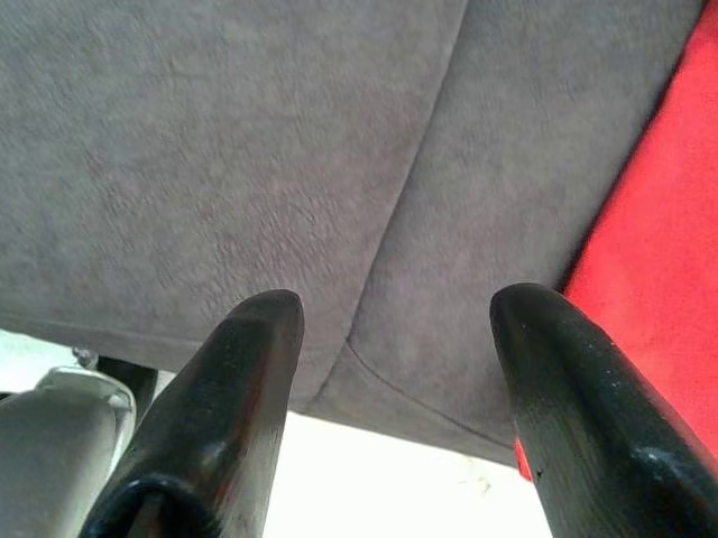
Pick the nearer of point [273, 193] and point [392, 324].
Point [273, 193]

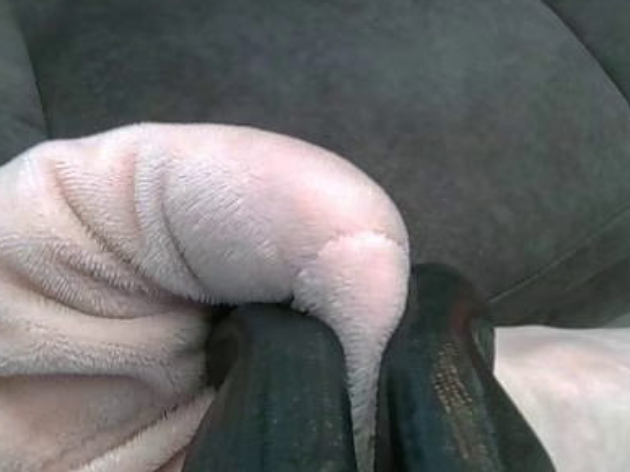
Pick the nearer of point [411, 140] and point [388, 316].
Point [388, 316]

